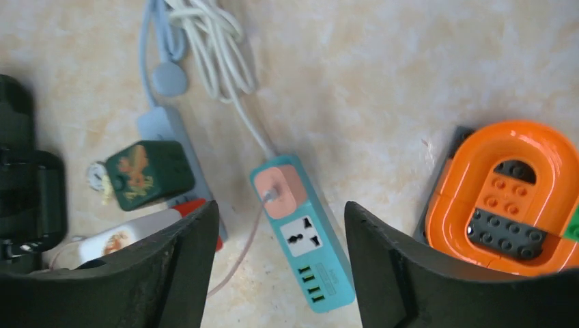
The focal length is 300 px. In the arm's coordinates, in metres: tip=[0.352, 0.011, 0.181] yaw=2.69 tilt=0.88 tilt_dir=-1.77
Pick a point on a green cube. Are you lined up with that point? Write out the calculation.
Green cube: pixel (149, 172)
Spot straight below the gripper: (330, 182)
Error right in the picture ≈ -0.153 m
Error up in the picture ≈ 0.011 m
Picture right, in the arm's axes = (cos(yaw), sin(yaw)) = (cos(2.69), sin(2.69)) = (-0.900, 0.436)
Picture up, in the arm's axes = (-sin(yaw), cos(yaw)) = (-0.436, -0.900)
Move = error right × picture right + error up × picture up = -0.153 × (-0.900, 0.436) + 0.011 × (-0.436, -0.900) = (0.133, -0.077) m
Goal = tip + move = (0.352, 0.011) + (0.133, -0.077) = (0.485, -0.066) m
Distance to move = √(0.133² + (-0.077)²) = 0.154 m
Lined up (within 0.02 m)? 0.154 ≥ 0.02, so no
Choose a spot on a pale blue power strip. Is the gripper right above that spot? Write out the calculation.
Pale blue power strip: pixel (318, 262)
Spot straight below the gripper: (330, 182)
Error right in the picture ≈ -0.008 m
Error up in the picture ≈ -0.077 m
Picture right, in the arm's axes = (cos(yaw), sin(yaw)) = (cos(2.69), sin(2.69)) = (-0.900, 0.436)
Picture up, in the arm's axes = (-sin(yaw), cos(yaw)) = (-0.436, -0.900)
Move = error right × picture right + error up × picture up = -0.008 × (-0.900, 0.436) + (-0.077) × (-0.436, -0.900) = (0.041, 0.066) m
Goal = tip + move = (0.352, 0.011) + (0.041, 0.066) = (0.393, 0.077) m
Distance to move = √(0.041² + 0.066²) = 0.078 m
Lined up (within 0.02 m)? 0.078 ≥ 0.02, so no
